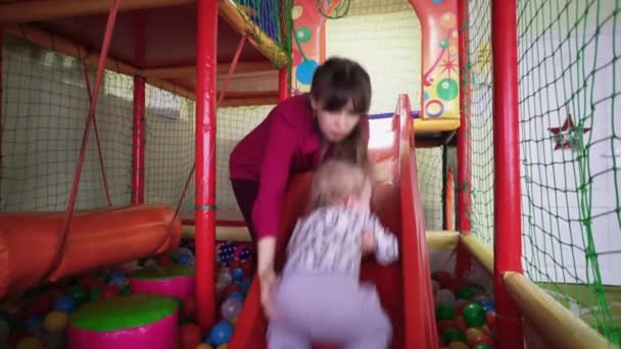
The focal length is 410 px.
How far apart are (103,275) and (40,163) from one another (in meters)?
0.76

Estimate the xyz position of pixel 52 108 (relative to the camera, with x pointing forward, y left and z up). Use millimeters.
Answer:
(2391, 1520, 388)

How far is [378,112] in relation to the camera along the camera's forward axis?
2.46m

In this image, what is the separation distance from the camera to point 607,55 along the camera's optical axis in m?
2.84

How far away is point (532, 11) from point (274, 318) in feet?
9.27

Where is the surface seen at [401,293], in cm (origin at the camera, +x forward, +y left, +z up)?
(106, -24, -31)

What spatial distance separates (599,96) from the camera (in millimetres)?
2732

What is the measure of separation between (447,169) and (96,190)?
2400mm

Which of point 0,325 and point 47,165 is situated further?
point 47,165

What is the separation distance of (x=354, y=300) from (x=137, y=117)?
2388mm

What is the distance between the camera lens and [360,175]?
3.48 ft

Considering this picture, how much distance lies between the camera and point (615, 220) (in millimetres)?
2812

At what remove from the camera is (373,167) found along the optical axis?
1.36 meters

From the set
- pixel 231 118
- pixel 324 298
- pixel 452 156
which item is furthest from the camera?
pixel 231 118

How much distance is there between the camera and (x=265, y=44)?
2.11 metres

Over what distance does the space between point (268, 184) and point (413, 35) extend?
1.98 meters

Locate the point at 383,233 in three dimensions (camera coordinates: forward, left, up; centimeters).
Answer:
(104, -19, -15)

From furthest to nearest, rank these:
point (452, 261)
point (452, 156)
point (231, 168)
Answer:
point (452, 156)
point (452, 261)
point (231, 168)

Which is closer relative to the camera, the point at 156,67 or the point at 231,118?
the point at 156,67

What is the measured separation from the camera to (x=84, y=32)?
2.07 metres

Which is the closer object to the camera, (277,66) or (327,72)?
(327,72)

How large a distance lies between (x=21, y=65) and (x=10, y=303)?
1290 mm

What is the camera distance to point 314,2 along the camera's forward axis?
2271 mm
